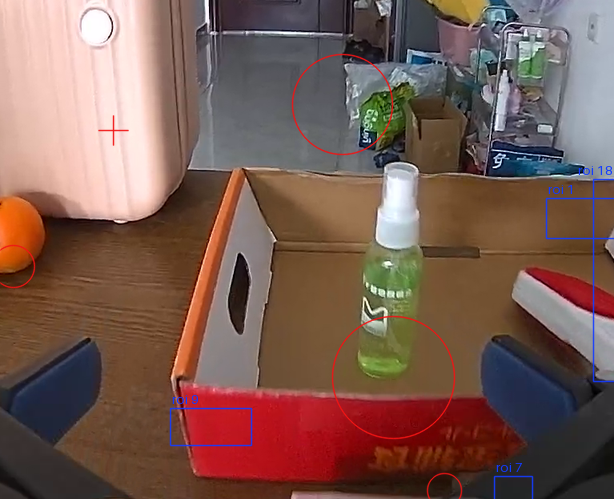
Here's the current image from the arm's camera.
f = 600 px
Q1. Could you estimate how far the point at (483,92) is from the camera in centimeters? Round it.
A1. about 210 cm

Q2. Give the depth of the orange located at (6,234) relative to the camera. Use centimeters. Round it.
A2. about 41 cm

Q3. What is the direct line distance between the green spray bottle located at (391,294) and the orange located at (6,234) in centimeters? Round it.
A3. about 29 cm

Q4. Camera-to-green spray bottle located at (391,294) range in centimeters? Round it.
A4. about 32 cm

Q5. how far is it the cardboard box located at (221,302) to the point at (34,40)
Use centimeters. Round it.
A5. about 25 cm

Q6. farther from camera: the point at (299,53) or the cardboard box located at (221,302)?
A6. the point at (299,53)

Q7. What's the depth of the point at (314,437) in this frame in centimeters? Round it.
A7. about 26 cm

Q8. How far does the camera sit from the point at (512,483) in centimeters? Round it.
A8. about 7 cm

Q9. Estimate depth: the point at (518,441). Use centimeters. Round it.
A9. about 27 cm

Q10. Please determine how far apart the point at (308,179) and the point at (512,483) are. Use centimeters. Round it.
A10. about 38 cm

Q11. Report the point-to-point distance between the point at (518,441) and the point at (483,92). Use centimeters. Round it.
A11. about 203 cm

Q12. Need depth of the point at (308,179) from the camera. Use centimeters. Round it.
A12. about 44 cm

